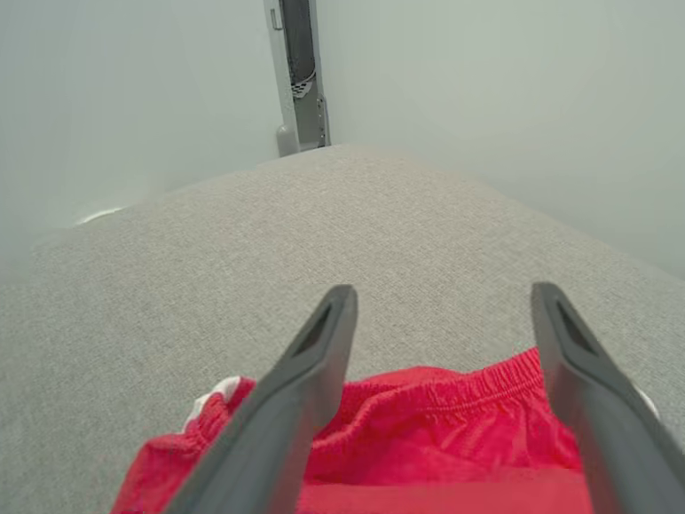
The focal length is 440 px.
**Question:** camera to pixel [433, 53] distance pls
**Answer:** around 77.7 centimeters

**Question:** Determine the distance from pixel [137, 441] to pixel [35, 43].
**Answer:** around 67.5 centimeters

**Question:** distance from pixel [433, 53] to pixel [208, 288]?
**Answer:** around 62.6 centimeters

**Question:** Please report the distance between the lens and pixel [137, 441].
**Answer:** around 27.1 centimeters

**Question:** Quick check: how far is pixel [394, 312] from pixel [68, 216]?
**Answer:** around 73.3 centimeters

